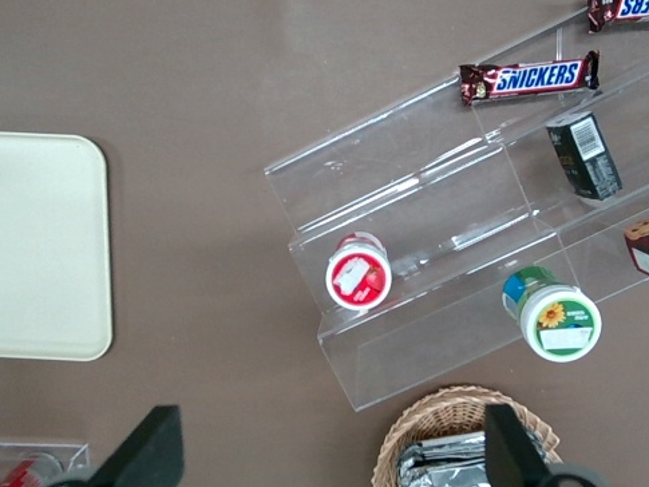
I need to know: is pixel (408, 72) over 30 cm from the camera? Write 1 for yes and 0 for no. 1
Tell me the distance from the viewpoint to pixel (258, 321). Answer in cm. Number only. 61.8
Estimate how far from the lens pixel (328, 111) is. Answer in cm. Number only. 56.0
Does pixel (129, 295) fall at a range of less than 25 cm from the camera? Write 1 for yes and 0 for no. 0
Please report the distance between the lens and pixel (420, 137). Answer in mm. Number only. 553
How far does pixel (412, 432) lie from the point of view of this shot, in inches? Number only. 23.8
